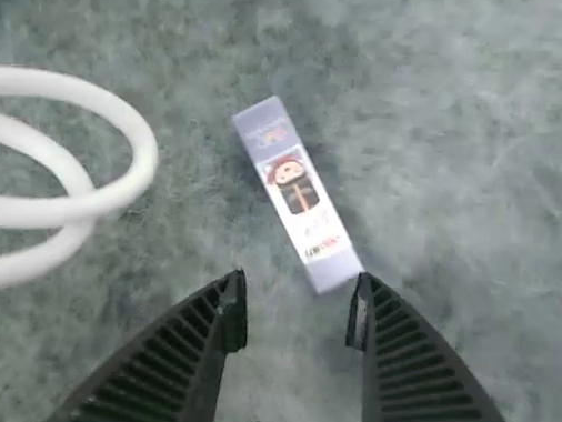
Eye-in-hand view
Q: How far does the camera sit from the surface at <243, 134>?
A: I'd estimate 15.8 cm.
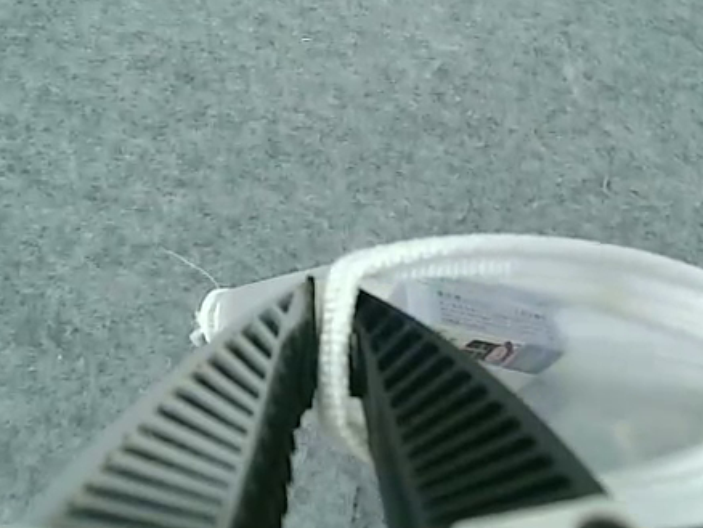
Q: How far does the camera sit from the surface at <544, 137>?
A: I'd estimate 42.2 cm.
